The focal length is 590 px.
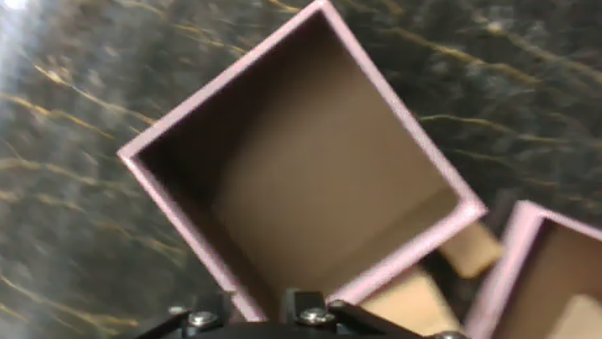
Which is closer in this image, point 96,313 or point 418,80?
point 418,80

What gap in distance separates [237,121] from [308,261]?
0.357 feet

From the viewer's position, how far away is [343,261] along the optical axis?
1.356 feet

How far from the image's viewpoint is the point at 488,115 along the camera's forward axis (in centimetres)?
39.9

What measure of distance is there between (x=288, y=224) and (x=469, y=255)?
0.119 metres

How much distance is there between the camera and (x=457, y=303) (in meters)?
0.417

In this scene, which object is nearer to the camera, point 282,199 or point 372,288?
point 372,288

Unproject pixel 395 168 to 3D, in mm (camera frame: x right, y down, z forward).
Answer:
(64, -1, 403)

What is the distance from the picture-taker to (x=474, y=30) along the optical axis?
15.32 inches

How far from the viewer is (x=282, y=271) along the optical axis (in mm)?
415

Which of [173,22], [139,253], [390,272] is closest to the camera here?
[390,272]

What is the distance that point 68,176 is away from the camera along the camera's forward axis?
40.7cm

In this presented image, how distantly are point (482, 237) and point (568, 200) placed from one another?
0.225ft

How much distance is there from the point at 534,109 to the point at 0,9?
0.363m

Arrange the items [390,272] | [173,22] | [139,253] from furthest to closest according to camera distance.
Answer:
[139,253] → [173,22] → [390,272]

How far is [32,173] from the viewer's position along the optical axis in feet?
1.336

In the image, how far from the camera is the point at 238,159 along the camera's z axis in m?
0.402

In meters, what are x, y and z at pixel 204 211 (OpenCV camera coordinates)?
(-0.067, 0.029, 0.408)

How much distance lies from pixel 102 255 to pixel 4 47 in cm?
15.9

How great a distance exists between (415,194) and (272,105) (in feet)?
0.373

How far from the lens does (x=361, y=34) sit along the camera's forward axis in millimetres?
390

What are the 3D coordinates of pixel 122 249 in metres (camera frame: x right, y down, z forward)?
(-0.126, 0.056, 0.416)
